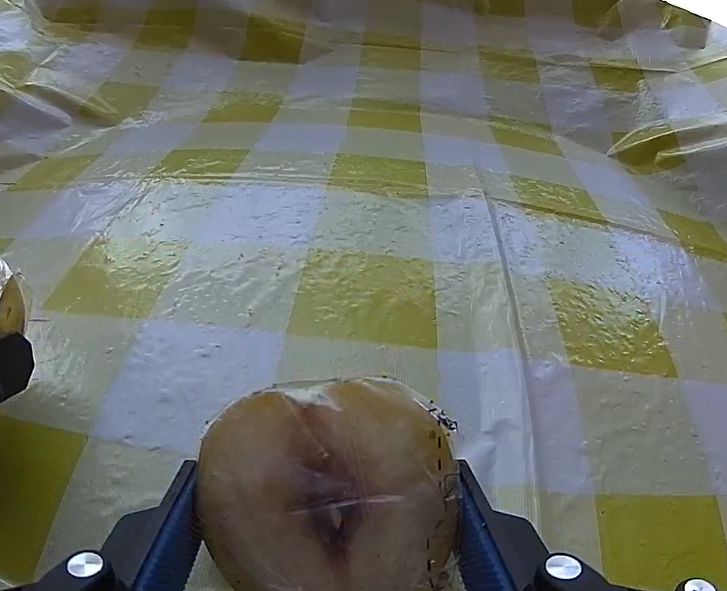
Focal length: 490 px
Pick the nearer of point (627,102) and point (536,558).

point (536,558)

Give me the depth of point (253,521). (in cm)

around 9.2 cm

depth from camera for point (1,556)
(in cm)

around 9.8 cm

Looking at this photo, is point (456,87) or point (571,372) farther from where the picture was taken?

point (456,87)

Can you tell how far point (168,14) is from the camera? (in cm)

around 40.5 cm

